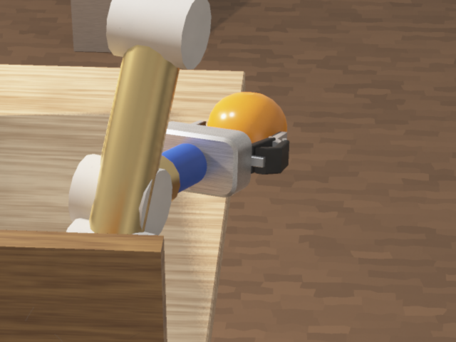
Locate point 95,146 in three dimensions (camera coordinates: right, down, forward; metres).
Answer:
(-0.159, -0.029, 2.066)

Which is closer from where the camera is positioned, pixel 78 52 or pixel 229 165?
pixel 229 165

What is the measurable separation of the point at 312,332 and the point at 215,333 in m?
0.182

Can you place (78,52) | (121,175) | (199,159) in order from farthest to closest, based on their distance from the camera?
(78,52) → (199,159) → (121,175)

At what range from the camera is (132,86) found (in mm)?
1493

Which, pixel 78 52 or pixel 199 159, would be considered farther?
pixel 78 52

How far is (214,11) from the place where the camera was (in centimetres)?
440.6

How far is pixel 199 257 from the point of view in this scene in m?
1.864

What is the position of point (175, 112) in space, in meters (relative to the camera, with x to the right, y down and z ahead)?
(-0.065, -0.072, 2.134)

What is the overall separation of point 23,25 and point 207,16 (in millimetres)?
2878

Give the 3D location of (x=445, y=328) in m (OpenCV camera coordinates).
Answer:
(0.411, 0.296, 3.252)

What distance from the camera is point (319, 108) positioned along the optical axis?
3971 millimetres

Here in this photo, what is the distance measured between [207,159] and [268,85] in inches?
95.42

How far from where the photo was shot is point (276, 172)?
168.9 cm

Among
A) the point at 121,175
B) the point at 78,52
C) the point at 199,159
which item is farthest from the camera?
the point at 78,52

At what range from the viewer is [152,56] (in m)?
1.491

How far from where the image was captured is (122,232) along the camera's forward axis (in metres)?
1.493

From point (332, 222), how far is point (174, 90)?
2075 mm

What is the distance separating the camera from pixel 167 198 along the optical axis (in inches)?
60.95

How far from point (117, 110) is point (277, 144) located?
26.0 centimetres

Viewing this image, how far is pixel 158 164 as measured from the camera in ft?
4.962

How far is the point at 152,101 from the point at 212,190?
7.60 inches
